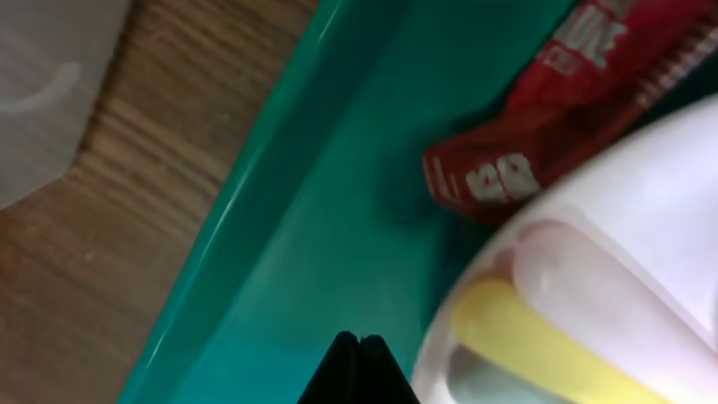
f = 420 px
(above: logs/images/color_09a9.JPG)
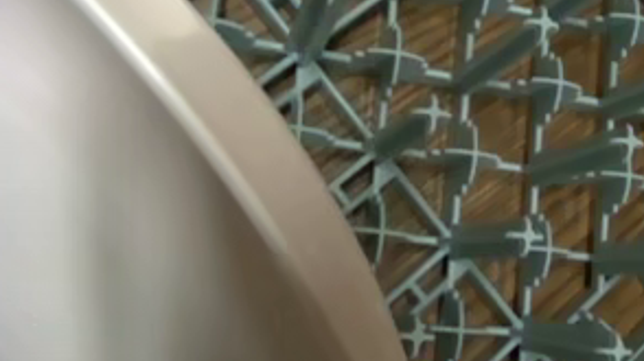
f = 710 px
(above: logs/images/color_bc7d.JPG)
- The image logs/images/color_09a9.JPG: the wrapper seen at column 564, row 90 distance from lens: 8.6 centimetres
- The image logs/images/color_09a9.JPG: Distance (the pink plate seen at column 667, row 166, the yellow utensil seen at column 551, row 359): 5.3 centimetres
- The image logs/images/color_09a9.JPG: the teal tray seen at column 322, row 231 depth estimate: 11.8 centimetres
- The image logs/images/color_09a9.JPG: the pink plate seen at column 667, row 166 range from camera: 8.2 centimetres
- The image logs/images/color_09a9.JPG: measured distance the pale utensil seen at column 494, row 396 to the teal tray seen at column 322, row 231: 6.6 centimetres
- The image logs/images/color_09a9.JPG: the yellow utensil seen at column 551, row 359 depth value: 10.3 centimetres
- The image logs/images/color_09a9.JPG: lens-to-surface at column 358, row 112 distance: 10.3 centimetres
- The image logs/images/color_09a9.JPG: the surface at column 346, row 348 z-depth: 8.2 centimetres
